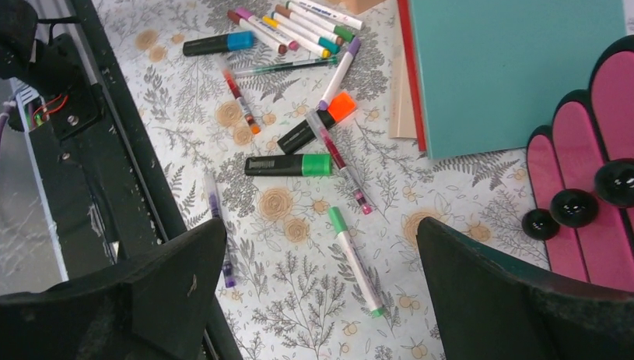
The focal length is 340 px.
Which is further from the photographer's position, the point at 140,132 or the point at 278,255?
the point at 140,132

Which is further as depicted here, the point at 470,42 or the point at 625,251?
the point at 470,42

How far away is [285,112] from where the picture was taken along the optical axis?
441 millimetres

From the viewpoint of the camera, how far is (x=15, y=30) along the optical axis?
1.350 feet

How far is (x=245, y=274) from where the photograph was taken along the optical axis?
0.38 m

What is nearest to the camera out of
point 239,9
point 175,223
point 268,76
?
point 175,223

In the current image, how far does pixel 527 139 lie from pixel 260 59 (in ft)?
1.16

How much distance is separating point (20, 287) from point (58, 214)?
9.5 centimetres

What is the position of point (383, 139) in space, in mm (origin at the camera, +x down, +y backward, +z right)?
(-49, -405, 79)

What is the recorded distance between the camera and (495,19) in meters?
0.35

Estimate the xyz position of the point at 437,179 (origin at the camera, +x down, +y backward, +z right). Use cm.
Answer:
(0.0, -37.6, 13.6)

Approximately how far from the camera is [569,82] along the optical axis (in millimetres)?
354

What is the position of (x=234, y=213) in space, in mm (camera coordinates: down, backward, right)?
(40, -405, -99)

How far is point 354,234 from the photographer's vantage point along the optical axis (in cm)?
37.1

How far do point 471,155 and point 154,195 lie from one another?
0.39 meters

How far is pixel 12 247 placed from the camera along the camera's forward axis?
0.44 metres

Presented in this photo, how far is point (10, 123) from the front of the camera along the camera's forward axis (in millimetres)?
521

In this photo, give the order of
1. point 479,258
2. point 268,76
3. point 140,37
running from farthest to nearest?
point 140,37, point 268,76, point 479,258

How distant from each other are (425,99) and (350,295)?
0.712ft

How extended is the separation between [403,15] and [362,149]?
0.15 meters

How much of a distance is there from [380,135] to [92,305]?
1.215ft

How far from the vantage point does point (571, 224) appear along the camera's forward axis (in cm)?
24.8

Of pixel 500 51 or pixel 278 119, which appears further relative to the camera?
pixel 278 119
